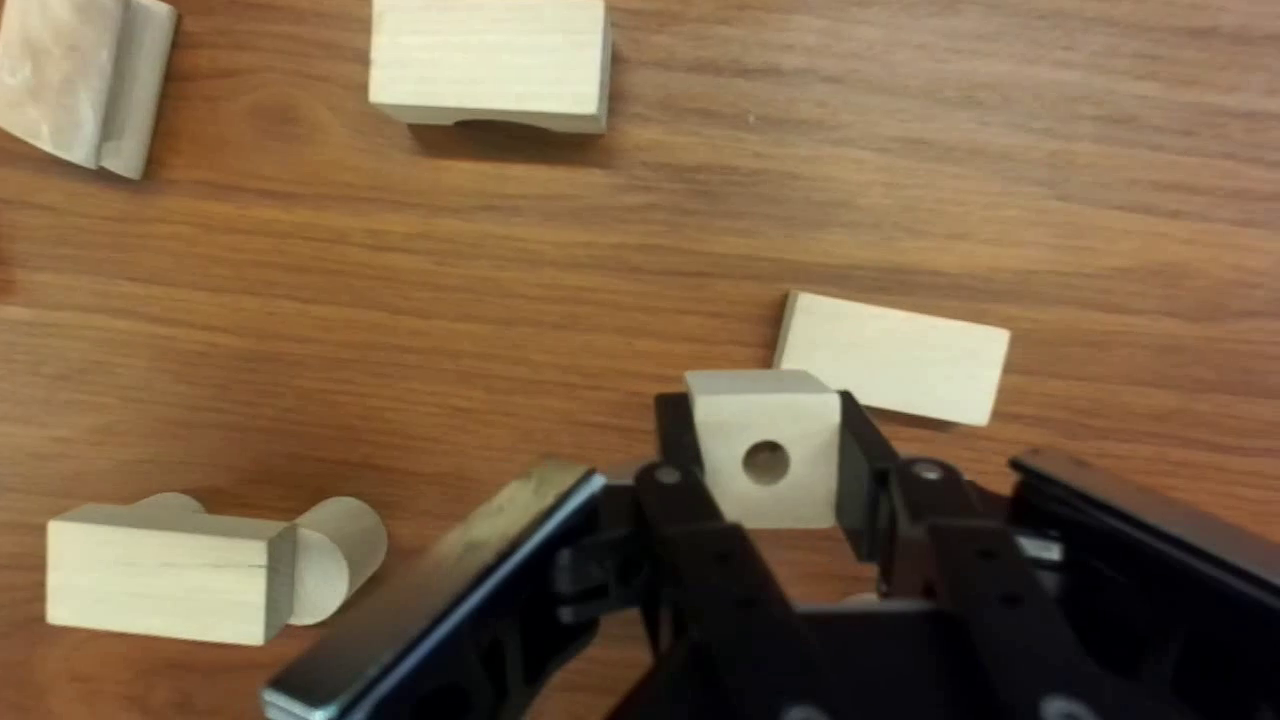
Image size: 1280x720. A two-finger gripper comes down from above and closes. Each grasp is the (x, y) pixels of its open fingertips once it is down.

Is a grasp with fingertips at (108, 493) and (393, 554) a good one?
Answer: Yes

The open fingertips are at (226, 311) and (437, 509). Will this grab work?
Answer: No

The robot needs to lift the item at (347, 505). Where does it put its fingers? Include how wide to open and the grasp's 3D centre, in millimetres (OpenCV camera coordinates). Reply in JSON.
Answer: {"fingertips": [[248, 441], [258, 650]], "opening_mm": 65, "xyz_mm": [-117, 56, 222]}

